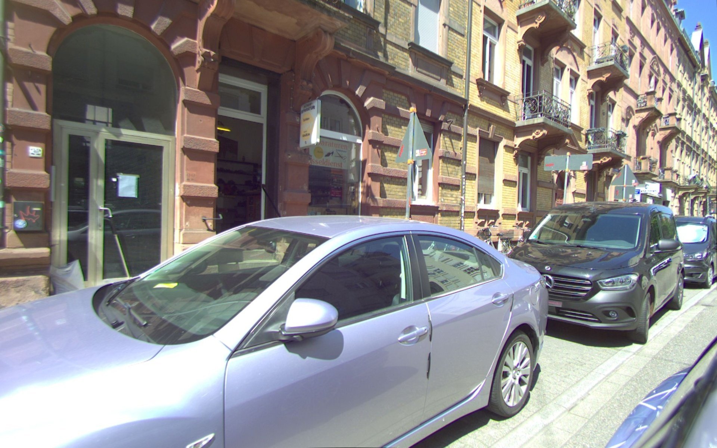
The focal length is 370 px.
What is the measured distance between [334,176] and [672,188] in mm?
30680

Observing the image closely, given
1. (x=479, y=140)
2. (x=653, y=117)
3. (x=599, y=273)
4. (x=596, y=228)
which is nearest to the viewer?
(x=599, y=273)

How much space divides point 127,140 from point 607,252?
6634 millimetres

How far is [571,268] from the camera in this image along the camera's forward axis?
431cm

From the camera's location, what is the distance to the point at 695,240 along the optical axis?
881cm

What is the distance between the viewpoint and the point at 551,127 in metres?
12.3

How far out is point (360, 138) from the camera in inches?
309

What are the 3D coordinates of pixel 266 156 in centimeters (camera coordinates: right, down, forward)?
(-153, -106, 649)

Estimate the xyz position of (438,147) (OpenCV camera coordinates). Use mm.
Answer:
(2197, -1803, 9626)

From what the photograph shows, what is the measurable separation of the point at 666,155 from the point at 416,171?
26.1 metres

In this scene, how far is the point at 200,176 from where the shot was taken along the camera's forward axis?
11177mm

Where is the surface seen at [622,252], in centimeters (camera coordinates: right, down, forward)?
(325, 38, 448)

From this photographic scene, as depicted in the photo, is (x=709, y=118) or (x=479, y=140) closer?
(x=479, y=140)

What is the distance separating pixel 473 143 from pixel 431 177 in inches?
90.6

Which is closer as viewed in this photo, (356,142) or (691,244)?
(356,142)

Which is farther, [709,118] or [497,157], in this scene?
[709,118]

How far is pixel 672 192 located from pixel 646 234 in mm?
29743

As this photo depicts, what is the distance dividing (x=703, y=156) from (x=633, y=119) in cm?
2464

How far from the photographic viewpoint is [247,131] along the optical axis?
7.03m

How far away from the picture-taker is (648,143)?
78.0ft

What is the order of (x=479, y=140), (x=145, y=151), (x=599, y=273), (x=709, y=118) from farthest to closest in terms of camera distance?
1. (x=709, y=118)
2. (x=479, y=140)
3. (x=145, y=151)
4. (x=599, y=273)

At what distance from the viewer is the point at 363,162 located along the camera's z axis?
25.6 feet

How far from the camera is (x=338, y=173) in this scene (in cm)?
837
